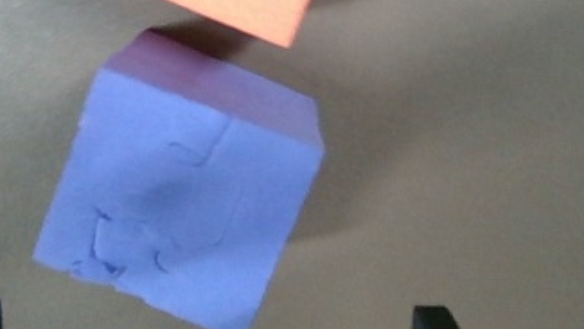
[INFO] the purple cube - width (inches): 2.4
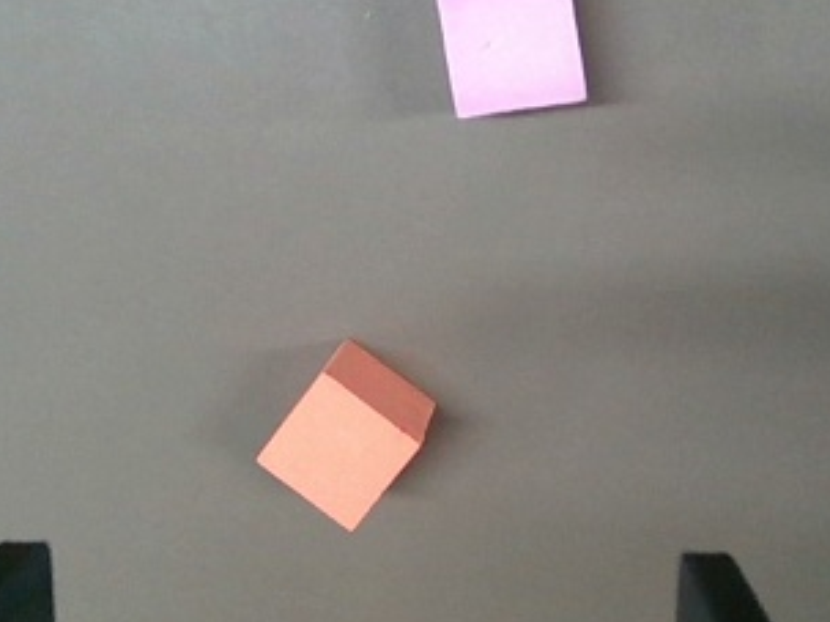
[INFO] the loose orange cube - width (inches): 2.4
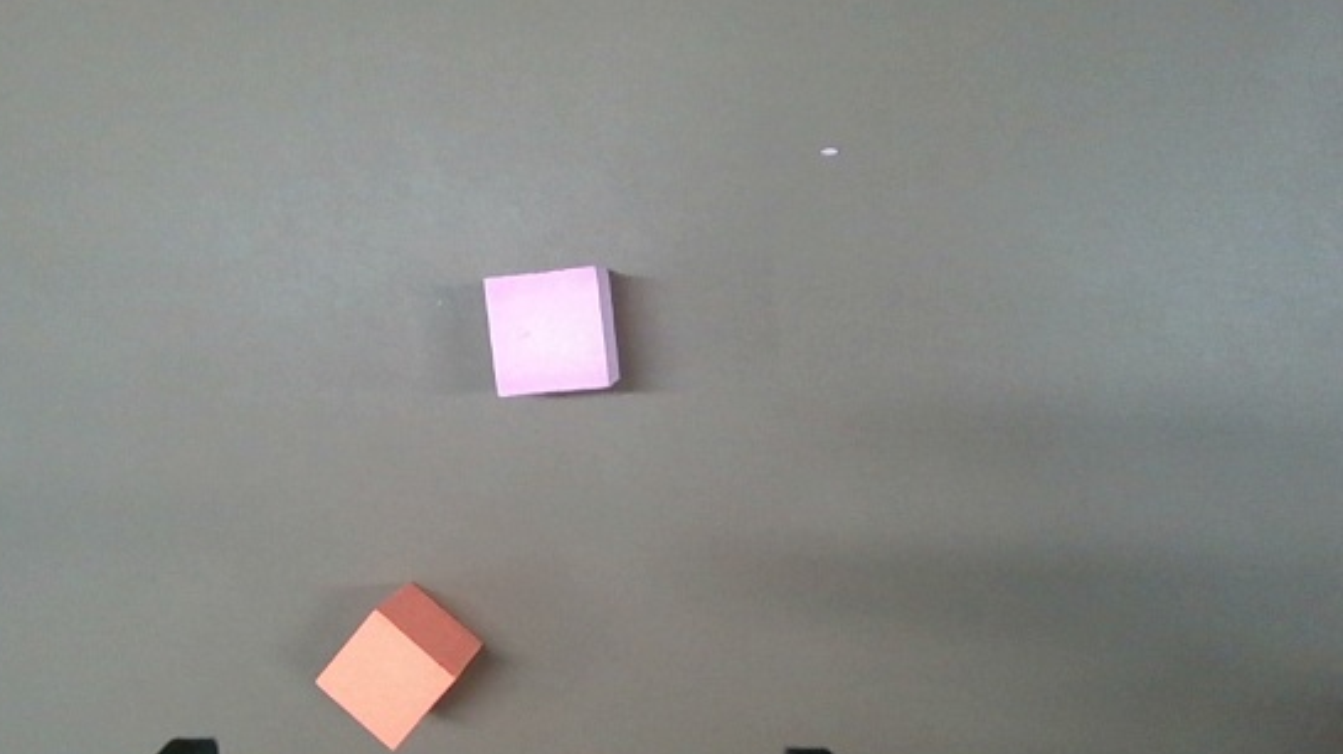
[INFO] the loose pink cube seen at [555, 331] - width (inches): 2.6
